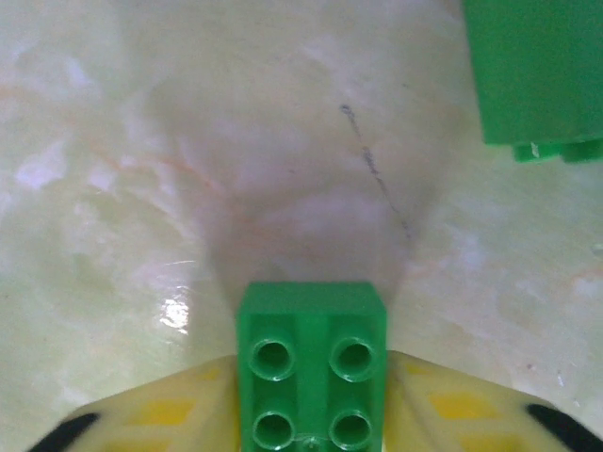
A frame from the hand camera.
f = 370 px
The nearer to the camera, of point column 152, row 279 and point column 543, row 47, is point column 543, row 47.
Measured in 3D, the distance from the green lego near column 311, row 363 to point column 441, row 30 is 80 mm.
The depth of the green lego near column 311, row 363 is 78 mm.
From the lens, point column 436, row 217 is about 91 mm away.
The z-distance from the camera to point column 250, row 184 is 90 mm.
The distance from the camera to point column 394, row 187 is 90 mm.
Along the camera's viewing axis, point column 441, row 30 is 83 mm out.
